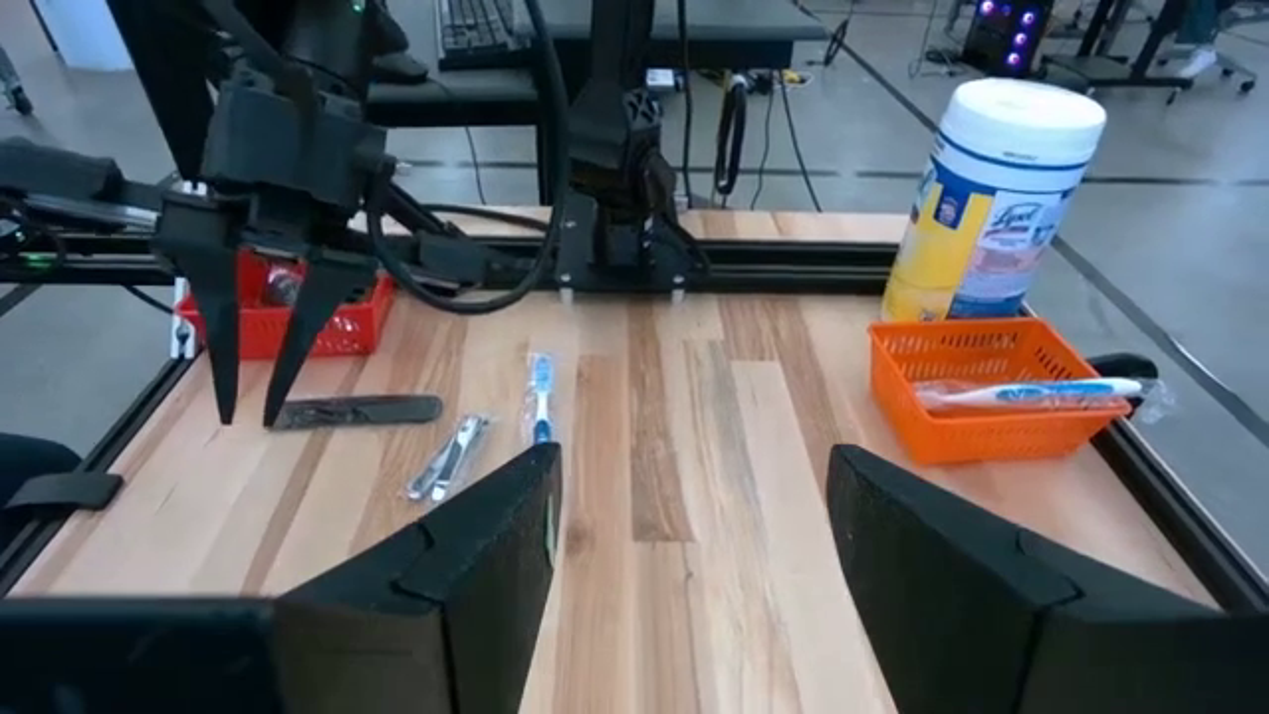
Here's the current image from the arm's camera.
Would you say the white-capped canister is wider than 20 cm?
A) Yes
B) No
B
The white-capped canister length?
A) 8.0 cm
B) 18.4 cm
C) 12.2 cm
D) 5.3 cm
B
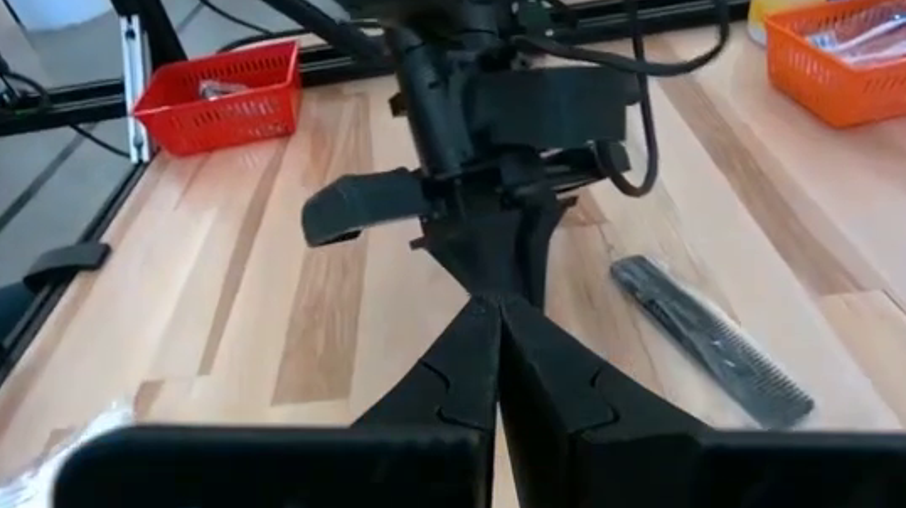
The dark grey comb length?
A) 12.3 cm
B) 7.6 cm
A
